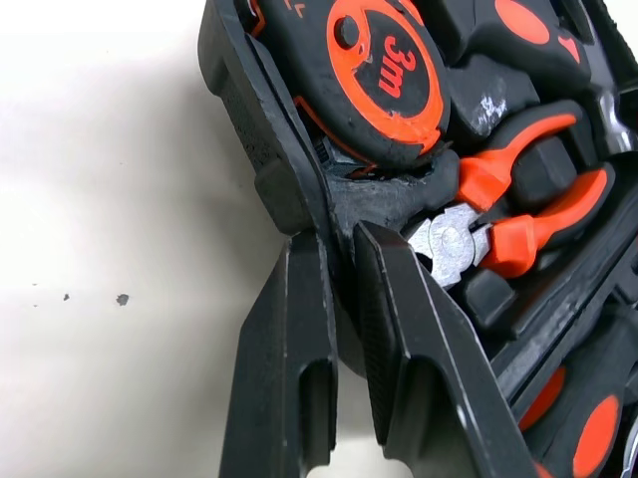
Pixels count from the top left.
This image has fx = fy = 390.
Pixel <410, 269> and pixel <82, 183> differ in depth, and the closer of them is pixel <410, 269>.
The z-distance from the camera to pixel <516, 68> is 158 millimetres.
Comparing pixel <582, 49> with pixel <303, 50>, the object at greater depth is pixel <582, 49>.
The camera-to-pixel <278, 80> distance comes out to 92 millimetres.
